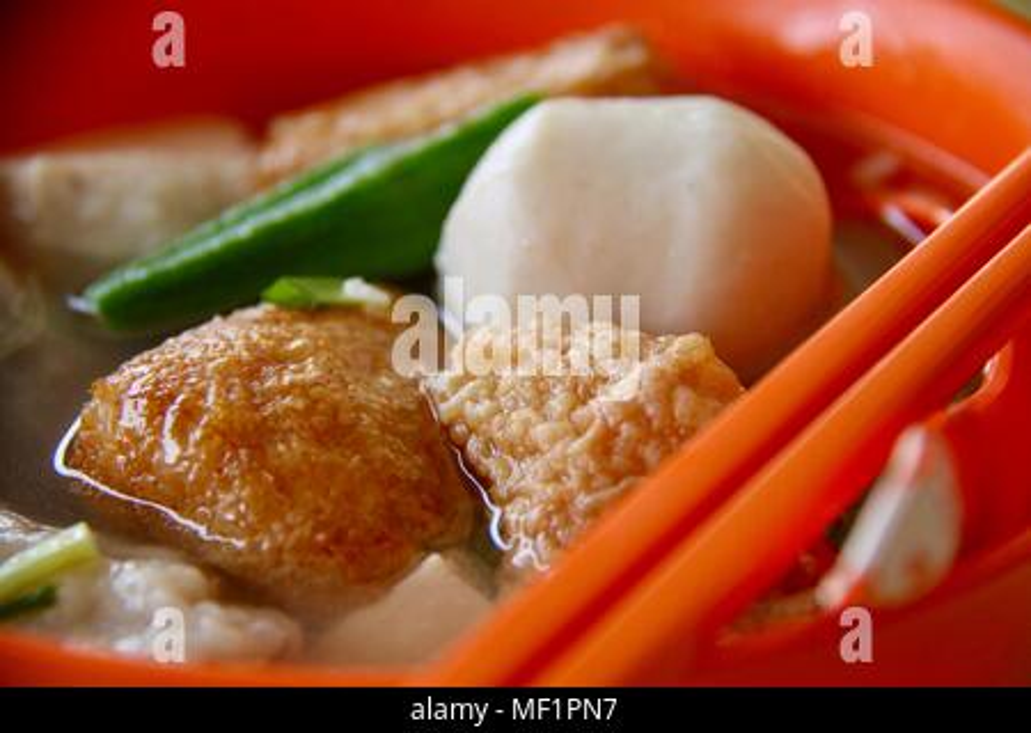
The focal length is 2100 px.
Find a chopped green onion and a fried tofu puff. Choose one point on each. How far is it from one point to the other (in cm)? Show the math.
Chopped green onion: pixel (326, 294), depth ~ 23.0 cm
Fried tofu puff: pixel (276, 454), depth ~ 20.2 cm
Gap across the image ~ 1.7 cm
Depth gap = 23.0 - 20.2 = 2.8 cm
Distance = sqrt(gap across the image**2 + depth gap**2) = sqrt(1.7**2 + 2.8**2) = 3.3 cm
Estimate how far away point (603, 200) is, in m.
0.225
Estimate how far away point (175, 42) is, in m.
0.283
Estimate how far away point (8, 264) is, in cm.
25.8
